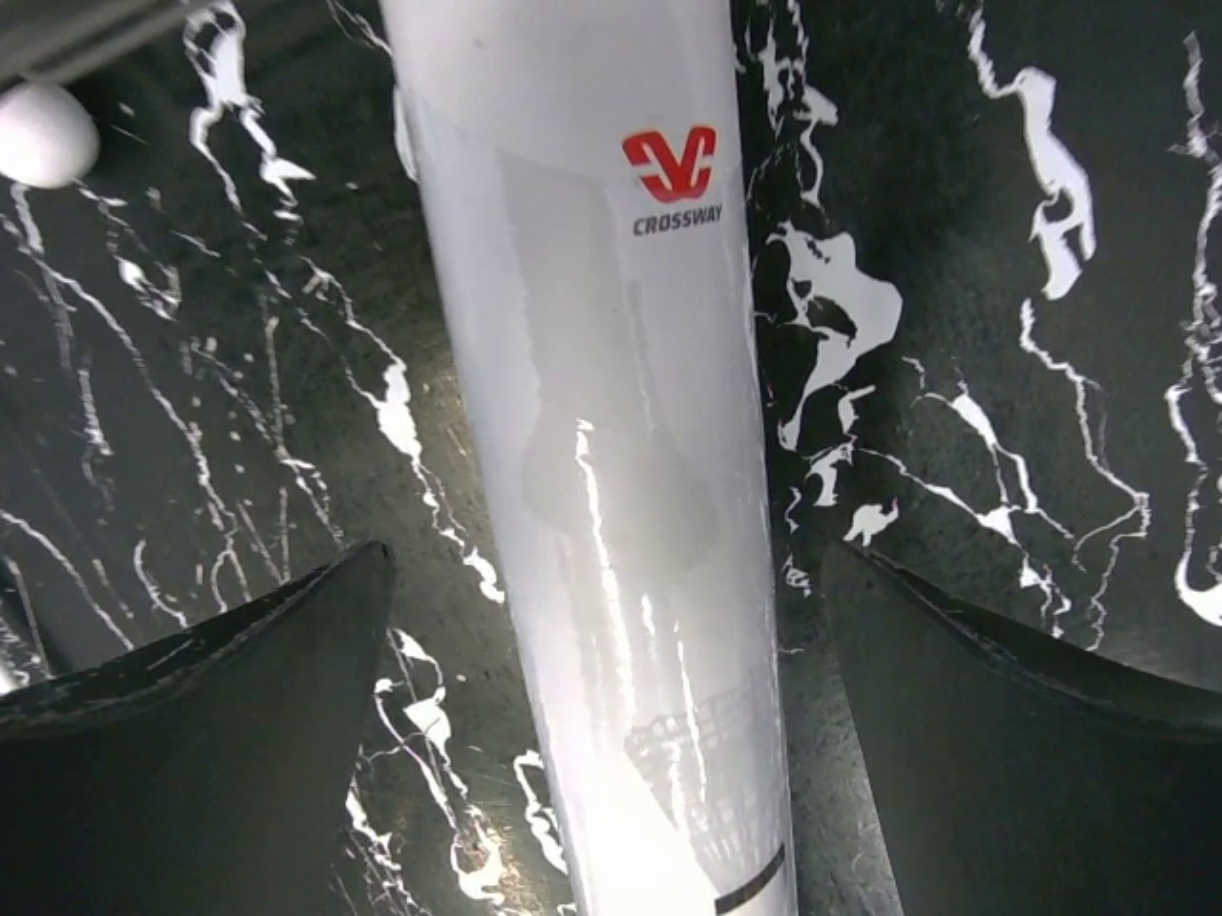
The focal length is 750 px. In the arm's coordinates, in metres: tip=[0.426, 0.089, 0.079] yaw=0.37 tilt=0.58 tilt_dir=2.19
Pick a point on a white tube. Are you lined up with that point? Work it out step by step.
White tube: pixel (575, 123)
Spot straight below the gripper: (609, 563)
Offset right in the image ≈ -0.004 m
Offset up in the image ≈ 0.080 m
Image right, in the arm's axes = (cos(yaw), sin(yaw)) = (cos(0.37), sin(0.37)) = (0.932, 0.362)
Image up, in the arm's axes = (-sin(yaw), cos(yaw)) = (-0.362, 0.932)
Move = offset right * image right + offset up * image up = -0.004 * (0.932, 0.362) + 0.080 * (-0.362, 0.932) = (-0.033, 0.073) m
New position = tip + move = (0.426, 0.089) + (-0.033, 0.073) = (0.393, 0.162) m
Distance to move = sqrt((-0.033)^2 + 0.073^2) = 0.080 m
Lined up (within 0.02 m)? 0.080 >= 0.02, so no
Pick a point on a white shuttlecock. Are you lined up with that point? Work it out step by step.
White shuttlecock: pixel (48, 134)
Spot straight below the gripper: (609, 563)
Offset right in the image ≈ -0.146 m
Offset up in the image ≈ 0.086 m
Image right, in the arm's axes = (cos(yaw), sin(yaw)) = (cos(0.37), sin(0.37)) = (0.932, 0.362)
Image up, in the arm's axes = (-sin(yaw), cos(yaw)) = (-0.362, 0.932)
Move = offset right * image right + offset up * image up = -0.146 * (0.932, 0.362) + 0.086 * (-0.362, 0.932) = (-0.167, 0.027) m
New position = tip + move = (0.426, 0.089) + (-0.167, 0.027) = (0.259, 0.116) m
Distance to move = sqrt((-0.167)^2 + 0.027^2) = 0.169 m
Lined up (within 0.02 m)? 0.169 >= 0.02, so no
